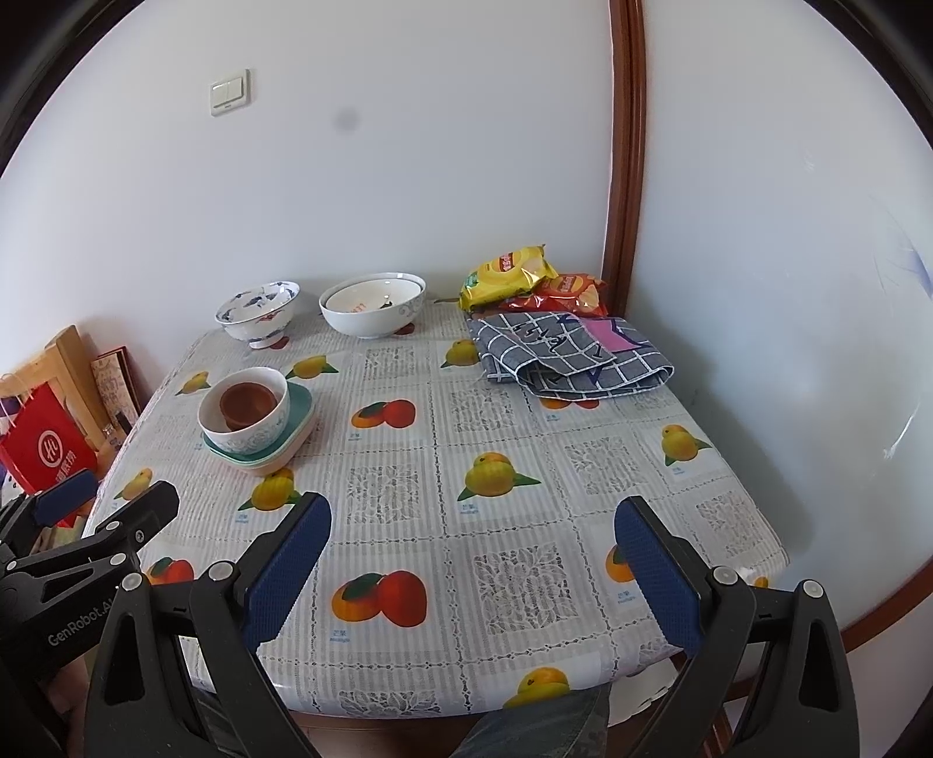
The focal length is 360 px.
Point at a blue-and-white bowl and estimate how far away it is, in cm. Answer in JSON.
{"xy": [260, 330], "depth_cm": 54.7}
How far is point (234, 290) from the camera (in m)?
0.645
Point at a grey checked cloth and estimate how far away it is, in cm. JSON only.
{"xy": [561, 356], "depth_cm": 50.8}
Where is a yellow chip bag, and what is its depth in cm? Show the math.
Pixel: (510, 274)
Endpoints: (460, 295), (546, 261)
Apparent span = sqrt((546 - 460)^2 + (295 - 261)^2) = 92 px
Actual span ≈ 16.7 cm
Depth = focal length * actual span / apparent span = 360 * 16.7 / 92 = 65.3 cm
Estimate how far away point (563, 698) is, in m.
0.212
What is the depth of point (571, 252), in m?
0.752
